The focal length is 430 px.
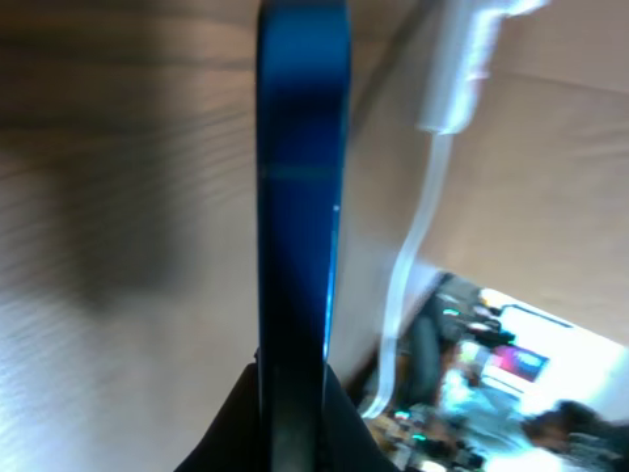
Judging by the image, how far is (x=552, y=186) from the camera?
76.1cm

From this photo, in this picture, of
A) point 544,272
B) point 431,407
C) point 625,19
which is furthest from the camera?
point 431,407

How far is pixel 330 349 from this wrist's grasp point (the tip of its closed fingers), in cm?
33.0

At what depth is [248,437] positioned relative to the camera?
0.211 feet

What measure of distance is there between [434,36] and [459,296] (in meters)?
2.12

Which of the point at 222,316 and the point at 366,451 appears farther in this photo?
the point at 222,316

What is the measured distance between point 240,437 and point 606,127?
2.640ft

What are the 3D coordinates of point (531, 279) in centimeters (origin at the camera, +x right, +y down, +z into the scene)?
(41.8, 8.5, 84.4)

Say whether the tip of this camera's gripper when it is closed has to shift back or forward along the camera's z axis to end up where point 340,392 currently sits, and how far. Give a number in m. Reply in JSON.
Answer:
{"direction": "back", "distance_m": 0.018}

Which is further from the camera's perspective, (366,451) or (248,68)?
(248,68)

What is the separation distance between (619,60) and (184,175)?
2.422 feet

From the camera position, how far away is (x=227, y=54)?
15.2 centimetres

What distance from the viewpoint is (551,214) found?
77.9 cm

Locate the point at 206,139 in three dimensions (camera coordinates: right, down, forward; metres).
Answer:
(-0.041, -0.036, 0.159)

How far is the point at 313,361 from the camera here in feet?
0.20

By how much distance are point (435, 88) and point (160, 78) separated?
29.4 cm

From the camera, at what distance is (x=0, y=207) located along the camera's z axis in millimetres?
102

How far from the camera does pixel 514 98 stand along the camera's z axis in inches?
29.35

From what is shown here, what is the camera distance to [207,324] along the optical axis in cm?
20.7

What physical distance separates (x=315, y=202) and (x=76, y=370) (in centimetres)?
13.4

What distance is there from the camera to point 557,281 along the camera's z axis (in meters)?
0.81

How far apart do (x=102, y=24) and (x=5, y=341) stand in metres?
0.09

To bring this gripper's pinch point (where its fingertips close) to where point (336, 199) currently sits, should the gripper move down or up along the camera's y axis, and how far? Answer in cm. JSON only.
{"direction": "up", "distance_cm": 3.8}

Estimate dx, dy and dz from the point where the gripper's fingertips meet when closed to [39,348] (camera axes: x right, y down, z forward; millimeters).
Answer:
(-79, 1, 32)

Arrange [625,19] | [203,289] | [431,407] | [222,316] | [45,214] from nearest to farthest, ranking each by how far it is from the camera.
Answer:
1. [45,214]
2. [203,289]
3. [222,316]
4. [625,19]
5. [431,407]

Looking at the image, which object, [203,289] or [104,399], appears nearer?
[104,399]

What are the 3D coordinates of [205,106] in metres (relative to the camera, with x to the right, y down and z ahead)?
(-0.040, -0.047, 0.152)
